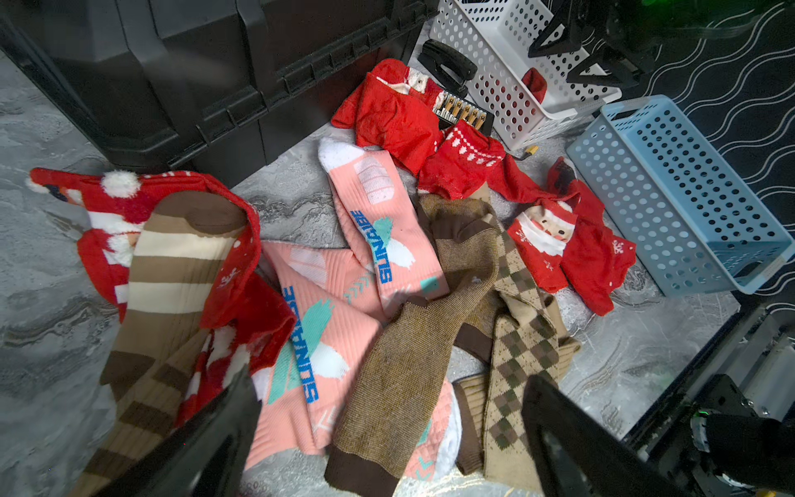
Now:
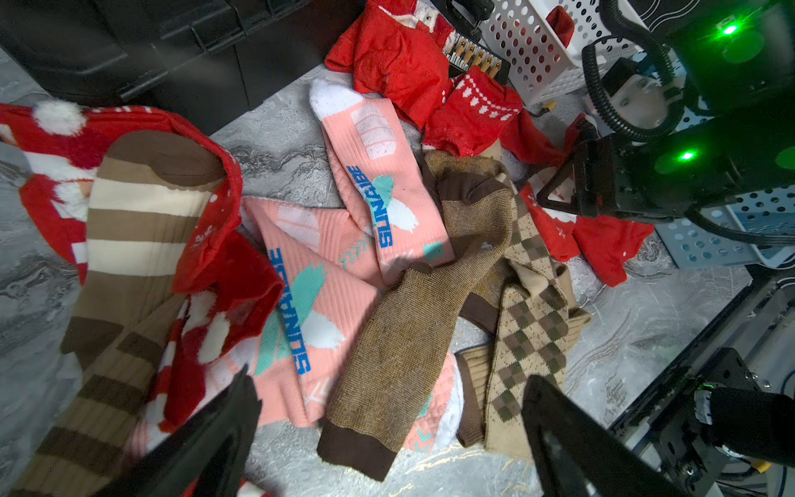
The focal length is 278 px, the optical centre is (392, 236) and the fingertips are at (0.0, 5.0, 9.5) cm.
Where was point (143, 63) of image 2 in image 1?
[188, 140]
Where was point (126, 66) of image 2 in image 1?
[176, 143]
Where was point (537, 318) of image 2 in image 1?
[528, 347]
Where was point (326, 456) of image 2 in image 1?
[333, 481]
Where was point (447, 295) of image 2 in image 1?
[442, 326]
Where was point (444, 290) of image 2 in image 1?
[439, 321]
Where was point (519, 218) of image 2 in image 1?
[507, 254]
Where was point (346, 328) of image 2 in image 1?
[351, 358]
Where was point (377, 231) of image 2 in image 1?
[378, 268]
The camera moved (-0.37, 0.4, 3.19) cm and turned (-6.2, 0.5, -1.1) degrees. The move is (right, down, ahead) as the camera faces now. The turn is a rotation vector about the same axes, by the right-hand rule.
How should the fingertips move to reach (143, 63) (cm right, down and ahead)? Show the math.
Same point in image 1: (188, 140)
Lens distortion: small, but non-square pixels can throw off triangulation
Depth by eye ≈ 16.4 cm
Right of the camera ≈ -14.7 cm
Down from the camera ≈ -9.5 cm
From the fingertips = (right, down, depth) - fingertips = (-14.7, -9.5, 16.4) - (0.0, 5.0, 9.5) = (-14.7, -14.5, 6.9) cm
Would closing now pinch that exact spot? no
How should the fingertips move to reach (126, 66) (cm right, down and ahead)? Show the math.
Same point in image 1: (176, 143)
Lens distortion: small
Without the rotation = (176, 143) rotated by (6.2, -0.5, 1.1) degrees = (164, 103)
Disparity in x = 164 - 126 = 38 px
Pixels from centre = 164 - 392 = -228 px
Depth = (focal length * move right - pixels from centre * move ahead) / disparity = (278 * (-0.37) - (-228) * 3.19) / 38 = (-102.86 - (-727.32)) / 38 = 624.46 / 38 = 16.4 cm
Right of the camera ≈ -15.7 cm
Down from the camera ≈ -9.4 cm
From the fingertips = (right, down, depth) - fingertips = (-15.7, -9.4, 16.4) - (0.0, 5.0, 9.5) = (-15.7, -14.4, 6.9) cm
Would closing now pinch that exact spot? no
